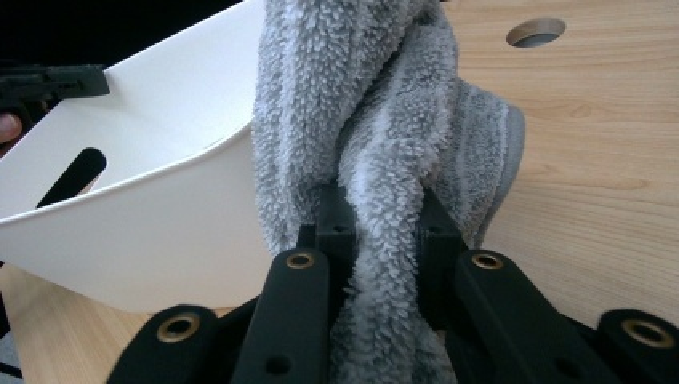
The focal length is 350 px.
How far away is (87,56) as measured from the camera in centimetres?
52.9

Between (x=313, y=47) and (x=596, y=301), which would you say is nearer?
(x=313, y=47)

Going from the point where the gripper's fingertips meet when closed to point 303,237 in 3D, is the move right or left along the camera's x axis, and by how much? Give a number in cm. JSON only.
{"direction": "left", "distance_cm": 1.8}

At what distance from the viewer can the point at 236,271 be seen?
21.8 centimetres

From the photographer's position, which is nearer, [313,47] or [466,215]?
[313,47]

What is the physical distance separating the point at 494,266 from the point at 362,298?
2.8 cm

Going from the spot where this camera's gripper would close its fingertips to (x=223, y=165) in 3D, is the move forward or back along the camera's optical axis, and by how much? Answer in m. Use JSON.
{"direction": "forward", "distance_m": 0.040}

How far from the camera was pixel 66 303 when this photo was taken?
1.225 feet

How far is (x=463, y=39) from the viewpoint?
37.4 centimetres

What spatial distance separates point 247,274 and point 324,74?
168 millimetres

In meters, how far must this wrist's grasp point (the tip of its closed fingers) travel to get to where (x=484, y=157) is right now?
0.046

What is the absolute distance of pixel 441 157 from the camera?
93mm

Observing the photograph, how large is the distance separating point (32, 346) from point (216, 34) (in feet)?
1.183

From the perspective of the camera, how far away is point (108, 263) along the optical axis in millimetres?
219

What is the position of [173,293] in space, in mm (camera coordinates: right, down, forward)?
(-118, 72, 248)

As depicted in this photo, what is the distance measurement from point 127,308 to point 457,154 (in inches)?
10.96

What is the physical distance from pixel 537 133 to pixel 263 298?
26.0 centimetres

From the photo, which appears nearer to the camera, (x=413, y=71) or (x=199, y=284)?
(x=413, y=71)

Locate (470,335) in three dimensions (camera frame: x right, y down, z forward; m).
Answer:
(0.026, 0.028, 0.069)

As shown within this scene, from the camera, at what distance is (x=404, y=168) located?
0.285 feet

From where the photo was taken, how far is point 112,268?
223mm

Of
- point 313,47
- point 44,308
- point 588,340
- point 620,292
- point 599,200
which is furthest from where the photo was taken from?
point 44,308

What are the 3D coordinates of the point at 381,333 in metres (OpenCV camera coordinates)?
(0.009, 0.029, 0.072)

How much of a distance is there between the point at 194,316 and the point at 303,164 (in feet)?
0.147

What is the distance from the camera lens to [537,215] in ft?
0.715

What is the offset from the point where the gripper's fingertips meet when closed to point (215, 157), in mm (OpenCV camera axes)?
(-61, -23, 35)

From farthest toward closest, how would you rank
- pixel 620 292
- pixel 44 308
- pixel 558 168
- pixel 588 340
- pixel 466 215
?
pixel 44 308
pixel 558 168
pixel 620 292
pixel 466 215
pixel 588 340
